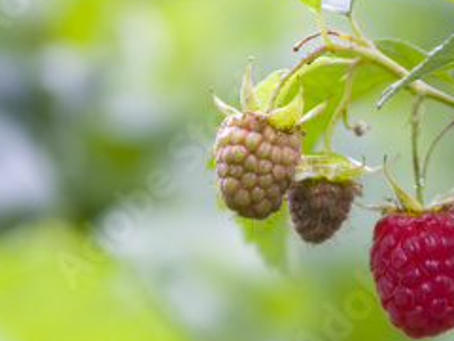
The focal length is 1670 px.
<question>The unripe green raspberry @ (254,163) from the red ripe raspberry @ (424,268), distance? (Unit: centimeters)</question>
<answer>Looks like 4.1 cm.</answer>
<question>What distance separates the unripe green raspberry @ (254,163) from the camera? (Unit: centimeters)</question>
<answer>Roughly 27.2 cm.</answer>
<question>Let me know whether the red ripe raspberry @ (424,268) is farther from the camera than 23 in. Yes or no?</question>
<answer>no</answer>
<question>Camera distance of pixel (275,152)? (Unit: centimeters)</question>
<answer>27.5 cm from the camera.</answer>
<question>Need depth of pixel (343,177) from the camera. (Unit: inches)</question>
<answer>Close to 11.3 in.</answer>
